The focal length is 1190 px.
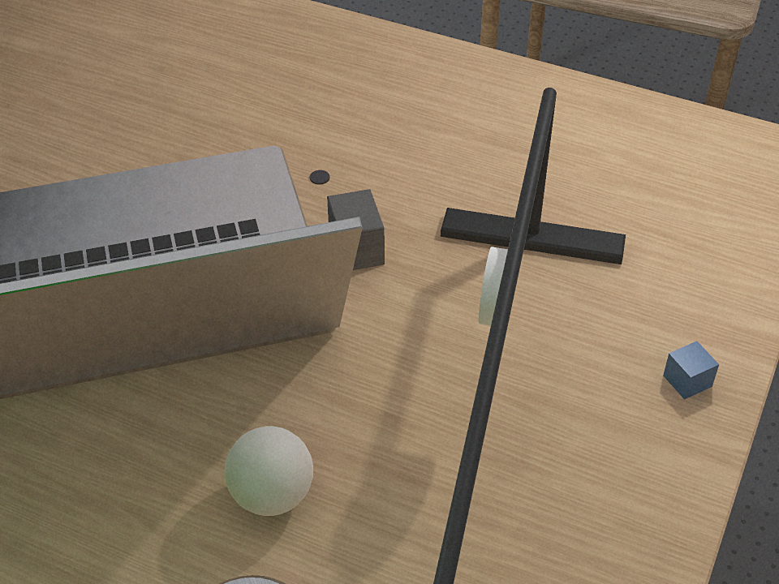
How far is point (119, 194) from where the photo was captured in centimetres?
108.2

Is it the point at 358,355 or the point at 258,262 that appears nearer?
the point at 258,262

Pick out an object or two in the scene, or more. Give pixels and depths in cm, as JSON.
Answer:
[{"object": "cube", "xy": [690, 370], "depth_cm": 92.0}, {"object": "ball", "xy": [268, 470], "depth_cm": 82.0}]

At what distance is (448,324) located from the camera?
0.990 m

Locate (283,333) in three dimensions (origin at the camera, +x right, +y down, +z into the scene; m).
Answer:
(-0.085, 0.034, 0.958)

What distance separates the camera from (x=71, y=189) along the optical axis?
1.087m

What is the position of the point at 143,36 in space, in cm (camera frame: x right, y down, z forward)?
(-26.3, -27.2, 127.2)

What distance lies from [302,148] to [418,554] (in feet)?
1.494

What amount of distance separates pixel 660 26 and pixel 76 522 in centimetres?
130.2

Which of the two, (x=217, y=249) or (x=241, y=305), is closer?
(x=217, y=249)

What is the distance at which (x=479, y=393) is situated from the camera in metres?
0.727

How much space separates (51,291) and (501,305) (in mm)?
287

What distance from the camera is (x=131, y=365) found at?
0.938m

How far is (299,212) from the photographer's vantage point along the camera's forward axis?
1.065 metres

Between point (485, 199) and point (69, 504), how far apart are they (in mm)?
460

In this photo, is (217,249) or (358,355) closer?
(217,249)

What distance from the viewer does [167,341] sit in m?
0.902

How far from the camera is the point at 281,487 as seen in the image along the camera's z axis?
32.38 inches
